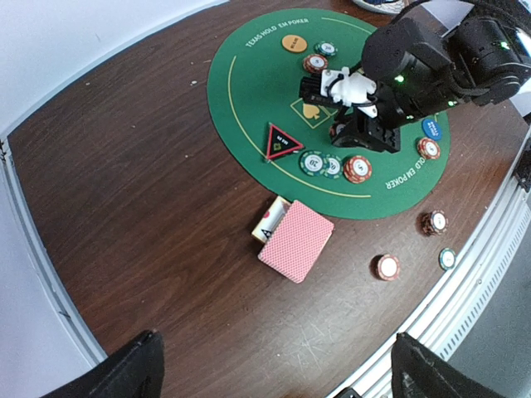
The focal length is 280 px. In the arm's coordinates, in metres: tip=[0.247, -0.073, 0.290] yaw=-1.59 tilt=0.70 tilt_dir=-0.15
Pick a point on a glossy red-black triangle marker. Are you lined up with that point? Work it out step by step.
Glossy red-black triangle marker: pixel (283, 144)
Where the gripper would land if it went straight down: (251, 301)
Offset right in the picture ≈ 0.041 m
Offset up in the picture ≈ 0.228 m
Picture right, in the arm's axes = (cos(yaw), sin(yaw)) = (cos(-1.59), sin(-1.59)) = (-0.019, -1.000)
Picture up, in the arm's axes = (-sin(yaw), cos(yaw)) = (1.000, -0.019)
Move = offset right × picture right + offset up × picture up = 0.041 × (-0.019, -1.000) + 0.228 × (1.000, -0.019) = (0.227, -0.045) m
Target = tip + move = (0.247, -0.073) + (0.227, -0.045) = (0.474, -0.118) m
Length of the move = √(0.227² + (-0.045)²) = 0.231 m
Lined up (within 0.02 m)? 0.231 ≥ 0.02, so no
